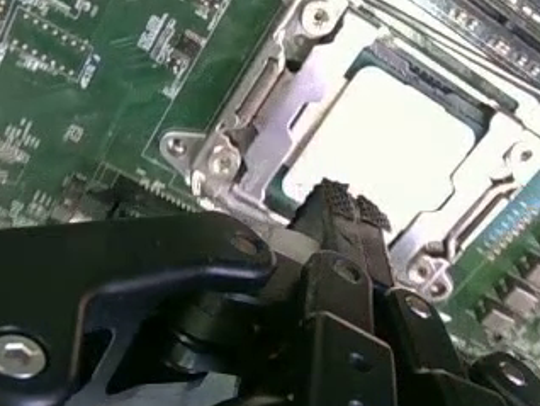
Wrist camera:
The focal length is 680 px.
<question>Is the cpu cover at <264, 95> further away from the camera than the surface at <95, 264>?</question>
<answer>Yes</answer>
